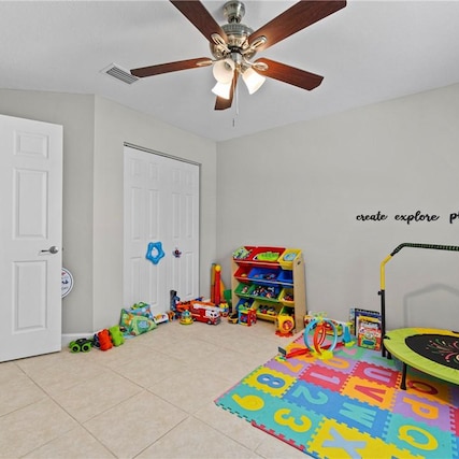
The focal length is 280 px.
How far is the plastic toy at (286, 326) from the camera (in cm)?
315.8
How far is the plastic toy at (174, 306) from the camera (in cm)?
383.2
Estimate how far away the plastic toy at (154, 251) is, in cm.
361.9
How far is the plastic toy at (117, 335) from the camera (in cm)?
287.3
